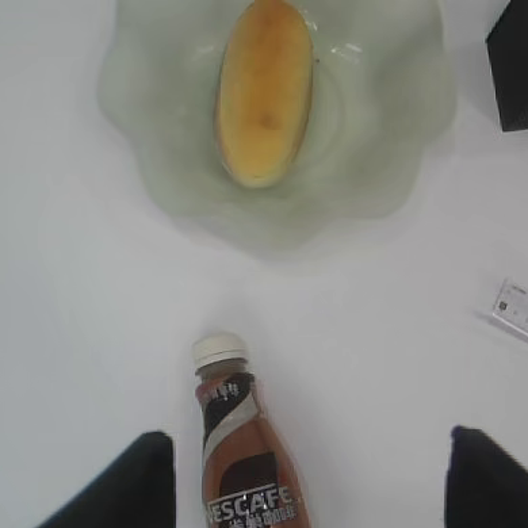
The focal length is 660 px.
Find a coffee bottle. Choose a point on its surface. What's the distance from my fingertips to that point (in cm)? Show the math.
Where the fingertips would meet: at (311, 478), depth ≈ 12.0 cm
Coffee bottle: at (257, 521), depth ≈ 36.7 cm
Ahead = object depth − fingertip depth = 36.7 − 12.0 = 24.7 cm
Right of the fingertips ≈ -2.5 cm
Down from the fingertips ≈ 8.9 cm
Distance = √(ahead² + right² + down²) = √(24.7² + (-2.5)² + 8.9²) = 26.4 cm
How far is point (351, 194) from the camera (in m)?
0.448
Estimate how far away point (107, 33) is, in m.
0.463
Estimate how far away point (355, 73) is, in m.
0.470
